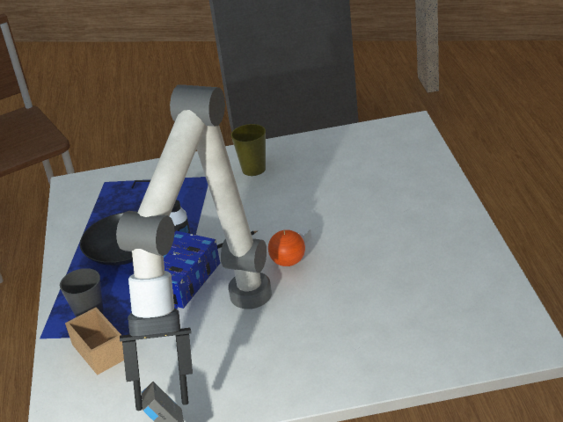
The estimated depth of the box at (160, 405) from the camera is 1.5 metres.
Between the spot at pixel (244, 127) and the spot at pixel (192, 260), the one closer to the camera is the spot at pixel (192, 260).
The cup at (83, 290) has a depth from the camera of 1.9 metres.
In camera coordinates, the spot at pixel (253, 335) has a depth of 1.8 metres.
